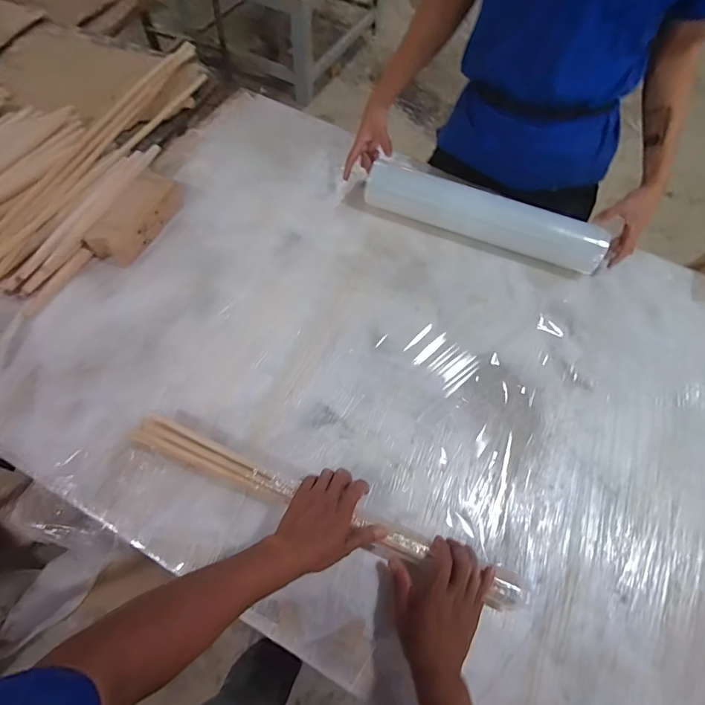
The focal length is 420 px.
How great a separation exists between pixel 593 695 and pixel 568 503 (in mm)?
246

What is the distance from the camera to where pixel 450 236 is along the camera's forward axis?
36.52 inches

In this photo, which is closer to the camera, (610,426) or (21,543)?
(610,426)

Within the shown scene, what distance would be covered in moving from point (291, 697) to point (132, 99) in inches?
62.56

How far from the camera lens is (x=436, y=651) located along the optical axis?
0.504 m

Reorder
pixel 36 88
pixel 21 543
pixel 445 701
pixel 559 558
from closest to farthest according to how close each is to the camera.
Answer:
pixel 445 701 → pixel 559 558 → pixel 36 88 → pixel 21 543

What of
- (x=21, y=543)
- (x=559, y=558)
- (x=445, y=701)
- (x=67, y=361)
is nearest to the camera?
(x=445, y=701)

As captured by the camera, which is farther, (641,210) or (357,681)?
(641,210)

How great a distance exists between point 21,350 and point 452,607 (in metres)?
0.819

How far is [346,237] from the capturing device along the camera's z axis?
0.904 metres

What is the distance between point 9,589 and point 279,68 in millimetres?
2521

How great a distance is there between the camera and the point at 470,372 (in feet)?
2.493

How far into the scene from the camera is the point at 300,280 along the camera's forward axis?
84.7 cm

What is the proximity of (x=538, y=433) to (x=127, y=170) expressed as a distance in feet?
3.170

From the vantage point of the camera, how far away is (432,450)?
0.704m

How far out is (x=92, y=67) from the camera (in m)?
1.119

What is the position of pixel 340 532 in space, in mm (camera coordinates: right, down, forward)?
(-16, 247, 578)

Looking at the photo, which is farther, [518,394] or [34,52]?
[34,52]

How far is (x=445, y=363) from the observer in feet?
2.507

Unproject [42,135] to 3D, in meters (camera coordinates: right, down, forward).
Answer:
(-0.653, -0.456, 0.886)

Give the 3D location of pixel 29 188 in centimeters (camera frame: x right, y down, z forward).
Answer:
(-63.2, -32.1, 82.4)

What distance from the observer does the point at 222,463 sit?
0.687 metres

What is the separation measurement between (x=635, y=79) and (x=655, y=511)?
0.773 metres
